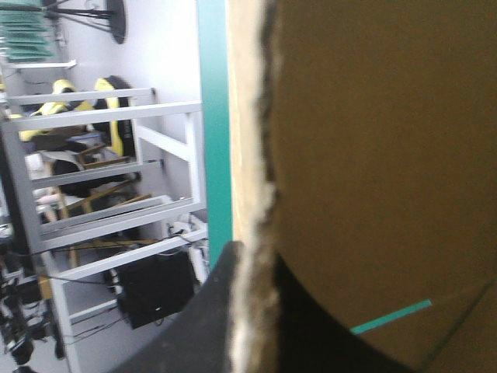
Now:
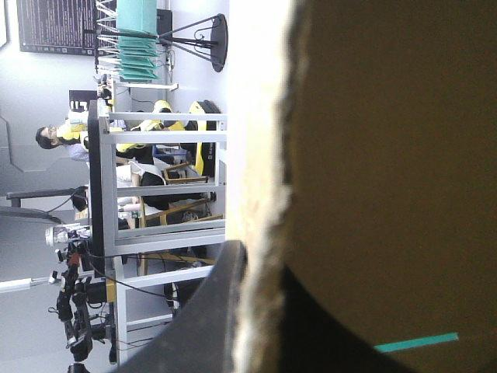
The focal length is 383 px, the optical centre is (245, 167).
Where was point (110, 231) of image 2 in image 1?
[33, 227]
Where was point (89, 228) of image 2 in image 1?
[8, 226]
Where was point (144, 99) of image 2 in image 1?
[38, 81]
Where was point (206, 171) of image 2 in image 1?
[126, 151]
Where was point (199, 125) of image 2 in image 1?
[109, 103]
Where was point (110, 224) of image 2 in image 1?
[31, 220]
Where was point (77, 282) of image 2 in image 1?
[4, 285]
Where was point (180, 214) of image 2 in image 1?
[105, 199]
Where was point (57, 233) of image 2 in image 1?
out of view
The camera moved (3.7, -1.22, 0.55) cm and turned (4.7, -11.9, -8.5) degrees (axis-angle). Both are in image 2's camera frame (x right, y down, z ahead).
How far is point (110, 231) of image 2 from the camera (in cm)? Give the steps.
In image 1: (33, 227)
Lens distortion: small
With the camera's turn undone = (33, 227) rotated by (-4.7, 11.9, 8.5) degrees = (117, 229)
Parallax in x = 117 - 110 = 7 px, too small to triangulate
Depth: about 185.7 cm
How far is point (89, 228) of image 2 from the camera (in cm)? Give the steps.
In image 1: (8, 226)
Lens distortion: small
With the camera's turn undone = (8, 226) rotated by (-4.7, 11.9, 8.5) degrees = (97, 224)
Parallax in x = 97 - 89 = 8 px, too small to triangulate
Depth: about 189.2 cm
